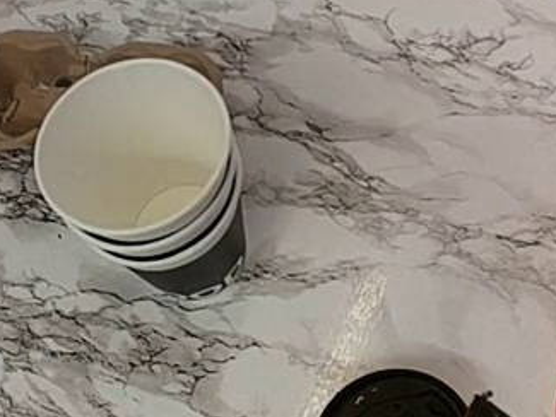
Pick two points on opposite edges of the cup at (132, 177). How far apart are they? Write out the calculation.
True span ≈ 8.8 cm
Endpoints: (39, 182), (240, 172)
Span in the image = sqrt((240 - 39)^2 + (182 - 172)^2) = 201 px
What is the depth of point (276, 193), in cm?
38.3
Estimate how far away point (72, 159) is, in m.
0.279
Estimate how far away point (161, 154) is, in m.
0.321
